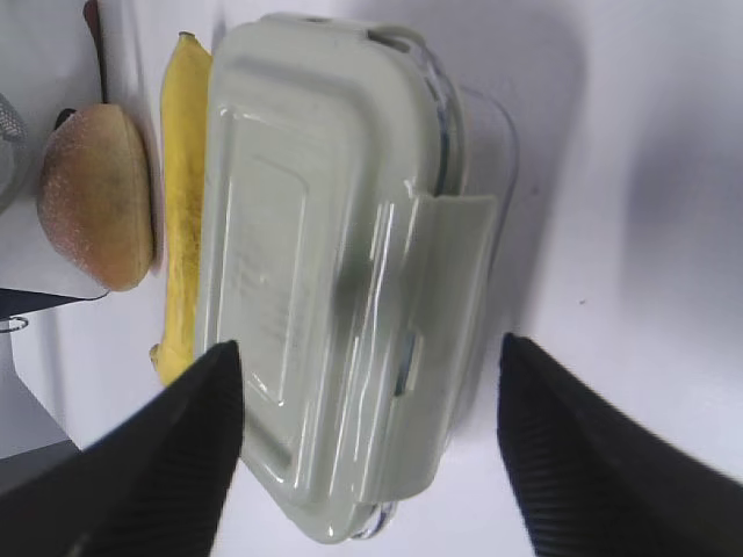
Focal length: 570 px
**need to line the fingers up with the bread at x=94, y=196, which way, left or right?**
left

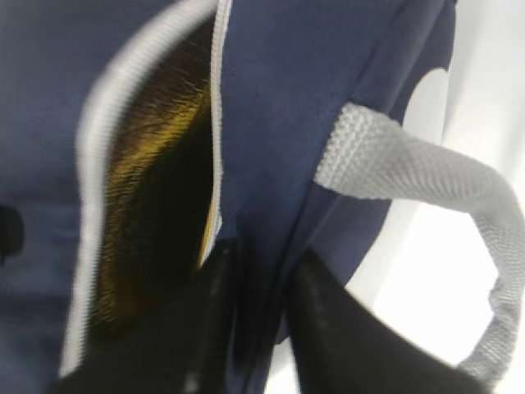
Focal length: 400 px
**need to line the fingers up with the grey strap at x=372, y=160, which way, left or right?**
right

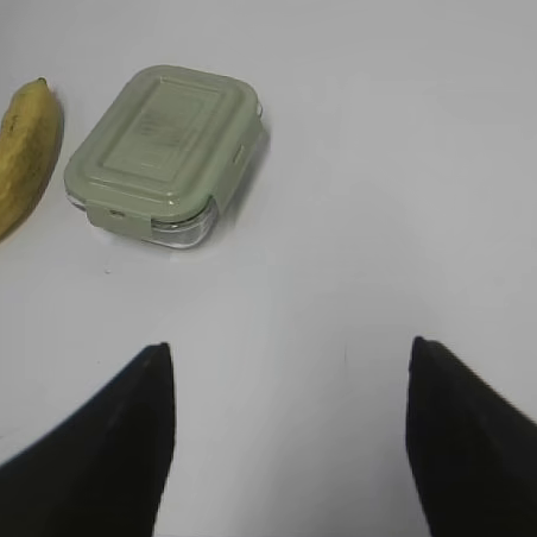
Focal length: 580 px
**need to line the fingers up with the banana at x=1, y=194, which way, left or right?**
left

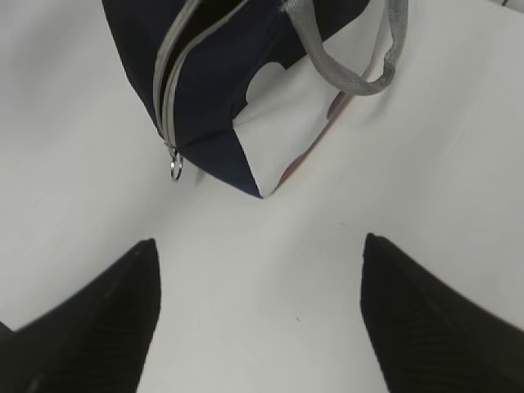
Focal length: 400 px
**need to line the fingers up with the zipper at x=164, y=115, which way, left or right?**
left

